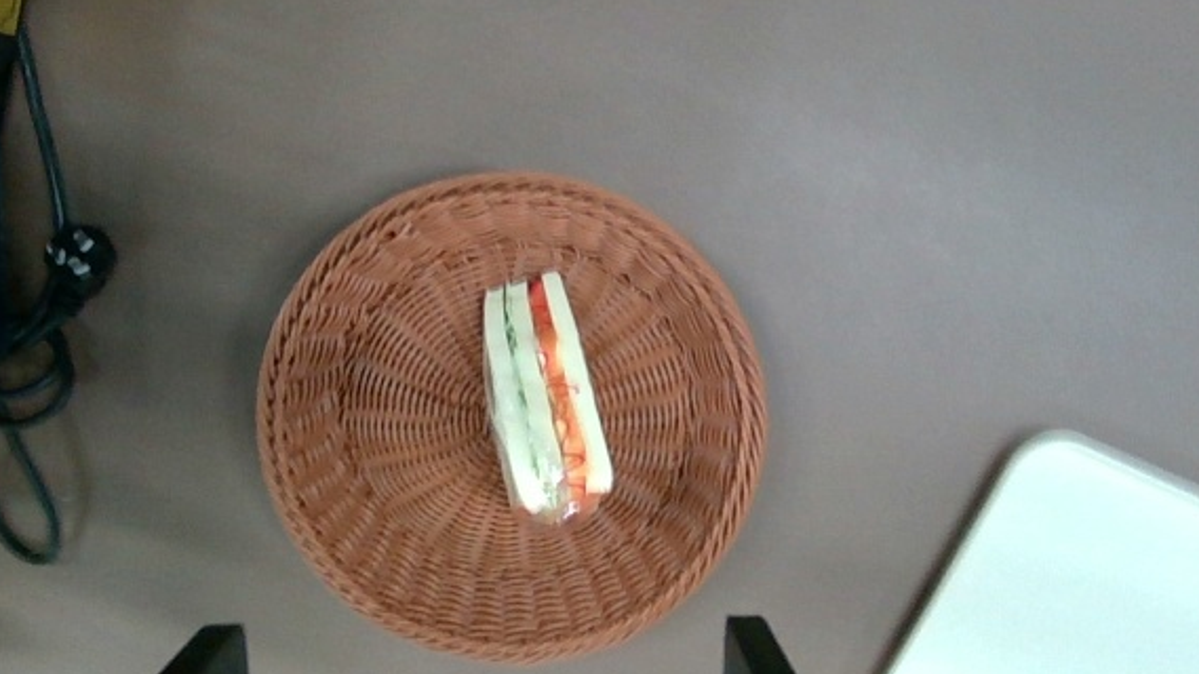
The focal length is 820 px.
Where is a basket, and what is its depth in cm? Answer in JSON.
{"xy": [365, 458], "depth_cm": 51.7}
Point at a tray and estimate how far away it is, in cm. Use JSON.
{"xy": [1092, 645], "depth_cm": 55.9}
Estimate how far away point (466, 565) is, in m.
0.526
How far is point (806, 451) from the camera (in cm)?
53.2
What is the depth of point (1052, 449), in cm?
52.8
